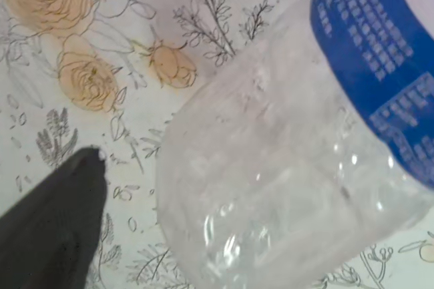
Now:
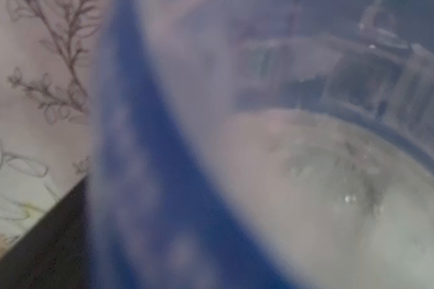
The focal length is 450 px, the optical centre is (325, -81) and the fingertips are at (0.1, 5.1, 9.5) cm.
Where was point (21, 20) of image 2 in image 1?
out of view
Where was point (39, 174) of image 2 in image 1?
[148, 17]
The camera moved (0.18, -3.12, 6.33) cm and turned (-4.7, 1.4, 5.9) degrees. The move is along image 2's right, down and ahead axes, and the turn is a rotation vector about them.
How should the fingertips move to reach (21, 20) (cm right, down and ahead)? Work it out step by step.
In image 1: out of view, so can't triangulate
Depth by eye ~ 9.3 cm
Right of the camera = (x - centre x) * depth / focal length = (21 - 325) * 9.3 / 450 = -6.3 cm
Down from the camera = (y - centre y) * depth / focal length = (20 - (-81)) * 9.3 / 450 = 2.1 cm
Offset = (right, down, depth) - fingertips = (-6.3, 2.1, 9.3) - (0.1, 5.1, 9.5) = (-6.4, -3.0, -0.2) cm
Would closing now pinch that exact spot? no
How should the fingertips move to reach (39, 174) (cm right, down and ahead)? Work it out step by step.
In image 1: (148, 17)
Lens distortion: small
Corrected for the turn = (148, 17) rotated by (4.7, -1.4, -5.9) degrees = (147, -2)
Disparity in y = -2 - 174 = -176 px
Pixels from centre = -2 - (-81) = 79 px
Depth = (focal length * move down - pixels from centre * move ahead) / disparity = (450 * (-3.12) - 79 * 6.33) / (-176) = (-1404 - 500.07) / (-176) = -1904.07 / (-176) = 10.8 cm
Right of the camera ~ -6.9 cm
Down from the camera ~ 5.7 cm
Offset = (right, down, depth) - fingertips = (-6.9, 5.7, 10.8) - (0.1, 5.1, 9.5) = (-7.0, 0.6, 1.3) cm
Would closing now pinch that exact spot? no
